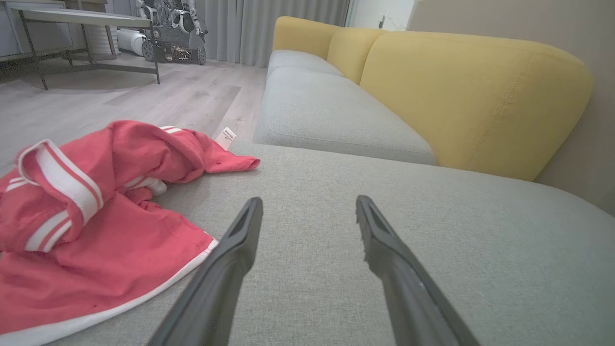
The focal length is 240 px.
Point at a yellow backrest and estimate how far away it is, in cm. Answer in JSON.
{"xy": [487, 92], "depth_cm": 62.6}
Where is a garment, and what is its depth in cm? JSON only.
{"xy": [99, 249], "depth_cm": 19.0}
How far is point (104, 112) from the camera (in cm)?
129.7
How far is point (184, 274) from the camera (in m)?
0.206
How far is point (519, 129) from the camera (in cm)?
62.0
